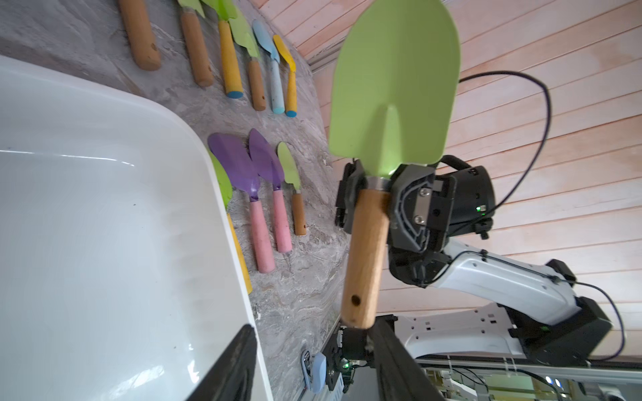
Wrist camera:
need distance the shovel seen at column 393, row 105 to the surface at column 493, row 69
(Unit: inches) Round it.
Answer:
28 in.
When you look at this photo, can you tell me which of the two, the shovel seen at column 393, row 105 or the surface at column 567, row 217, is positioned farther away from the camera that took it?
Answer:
The surface at column 567, row 217.
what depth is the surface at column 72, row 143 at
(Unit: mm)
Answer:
164 mm.
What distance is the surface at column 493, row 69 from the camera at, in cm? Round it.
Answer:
61 cm.
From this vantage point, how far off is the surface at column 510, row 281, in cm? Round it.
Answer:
29 cm.
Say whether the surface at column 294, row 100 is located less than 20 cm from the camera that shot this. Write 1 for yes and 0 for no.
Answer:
0
